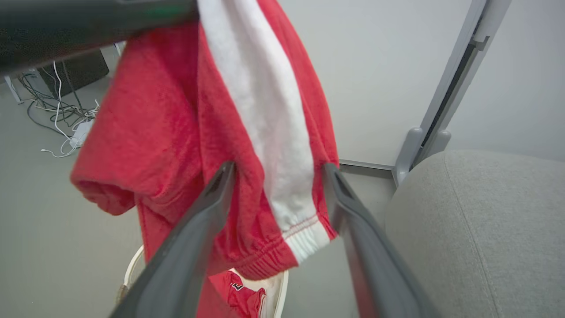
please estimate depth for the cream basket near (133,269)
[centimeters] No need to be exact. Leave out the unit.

40

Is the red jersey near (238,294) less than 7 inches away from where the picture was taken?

No.

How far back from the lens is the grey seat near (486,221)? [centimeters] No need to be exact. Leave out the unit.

27

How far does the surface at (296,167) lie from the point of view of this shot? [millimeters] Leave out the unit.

96

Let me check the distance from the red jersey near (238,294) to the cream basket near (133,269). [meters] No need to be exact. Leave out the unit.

0.21

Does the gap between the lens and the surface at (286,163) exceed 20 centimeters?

No.

